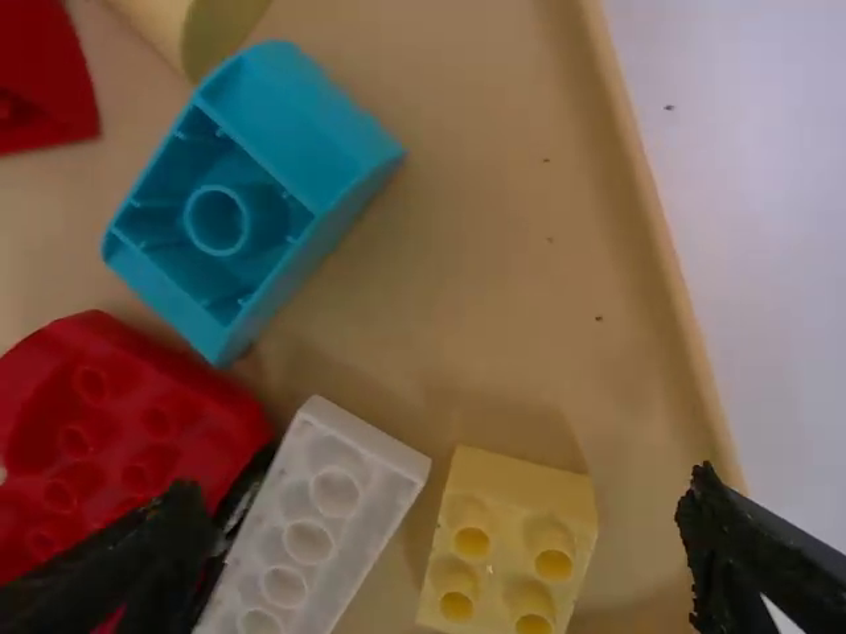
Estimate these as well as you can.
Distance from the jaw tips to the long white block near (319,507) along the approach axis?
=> 1.7 cm
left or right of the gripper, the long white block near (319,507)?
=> Left
